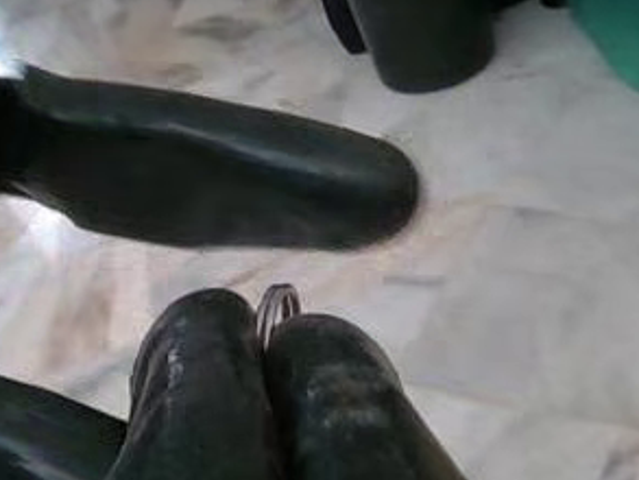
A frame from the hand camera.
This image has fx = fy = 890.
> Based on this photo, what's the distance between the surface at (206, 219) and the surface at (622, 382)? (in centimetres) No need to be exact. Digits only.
98
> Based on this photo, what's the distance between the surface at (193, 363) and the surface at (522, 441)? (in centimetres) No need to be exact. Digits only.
101
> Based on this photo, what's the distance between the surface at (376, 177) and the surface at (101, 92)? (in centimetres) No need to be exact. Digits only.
5
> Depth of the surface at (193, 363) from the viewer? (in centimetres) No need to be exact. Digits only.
8
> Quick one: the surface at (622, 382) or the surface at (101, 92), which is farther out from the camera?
surface at (622, 382)
